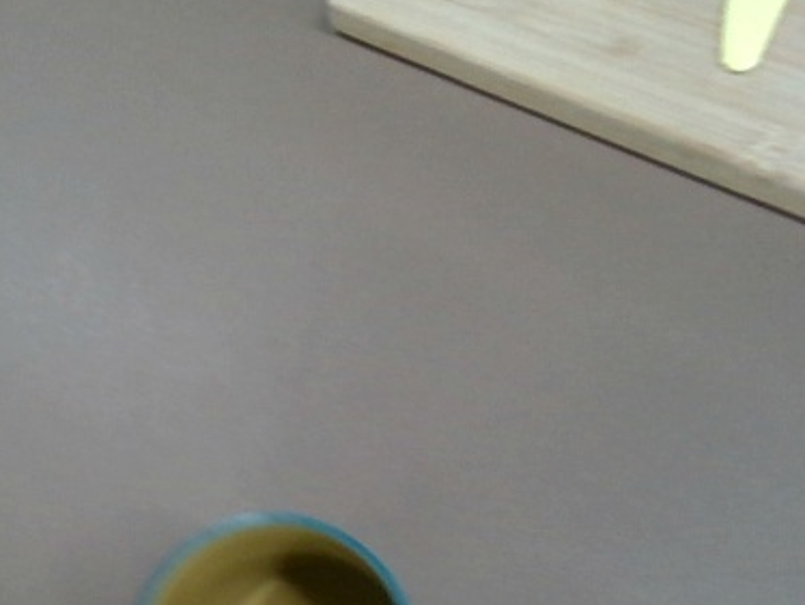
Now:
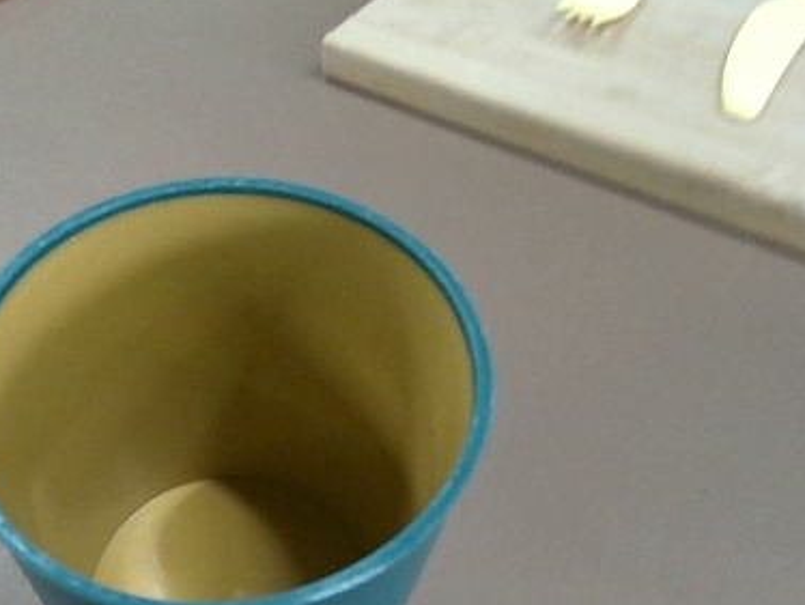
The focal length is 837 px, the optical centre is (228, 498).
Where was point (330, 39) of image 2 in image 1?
[335, 1]
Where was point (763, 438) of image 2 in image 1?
[735, 418]
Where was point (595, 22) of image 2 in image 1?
out of view
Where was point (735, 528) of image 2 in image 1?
[706, 505]
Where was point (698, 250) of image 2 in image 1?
[694, 219]
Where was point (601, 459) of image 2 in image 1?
[603, 452]
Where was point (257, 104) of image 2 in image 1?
[272, 78]
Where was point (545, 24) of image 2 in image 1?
out of view
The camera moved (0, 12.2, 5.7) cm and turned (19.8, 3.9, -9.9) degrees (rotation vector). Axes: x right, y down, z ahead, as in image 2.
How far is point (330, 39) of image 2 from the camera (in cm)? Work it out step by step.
Match in image 1: (335, 1)
Lens distortion: small
Without the rotation = (335, 1) rotated by (-19.8, -3.9, 9.9) degrees = (318, 355)
Disparity in y = 355 - 39 = 316 px
Pixels from centre = 355 - 498 = -143 px
Depth = (focal length * move down - pixels from centre * move ahead) / disparity = (837 * 12.2 - (-143) * 5.7) / 316 = (10211.4 - (-815.1)) / 316 = 11026.5 / 316 = 34.9 cm
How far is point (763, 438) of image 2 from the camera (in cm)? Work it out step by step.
Match in image 1: (735, 418)
Lens distortion: small
Without the rotation = (735, 418) rotated by (-19.8, -3.9, 9.9) degrees = (661, 794)
Disparity in y = 794 - 438 = 356 px
Pixels from centre = 794 - 498 = 296 px
Depth = (focal length * move down - pixels from centre * move ahead) / disparity = (837 * 12.2 - 296 * 5.7) / 356 = (10211.4 - 1687.2) / 356 = 8524.2 / 356 = 23.9 cm
